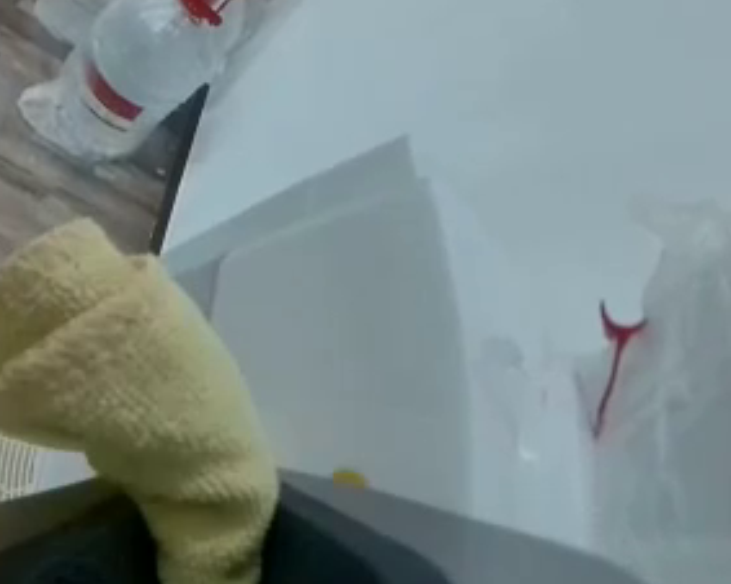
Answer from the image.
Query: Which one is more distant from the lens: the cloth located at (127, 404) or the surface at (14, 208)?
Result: The surface at (14, 208).
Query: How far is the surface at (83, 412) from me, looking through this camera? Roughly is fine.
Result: 58 mm.
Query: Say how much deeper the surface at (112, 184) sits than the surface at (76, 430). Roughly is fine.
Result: 771 mm.
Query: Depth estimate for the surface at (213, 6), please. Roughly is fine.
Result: 603 mm.
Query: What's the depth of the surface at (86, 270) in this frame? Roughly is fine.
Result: 60 mm.
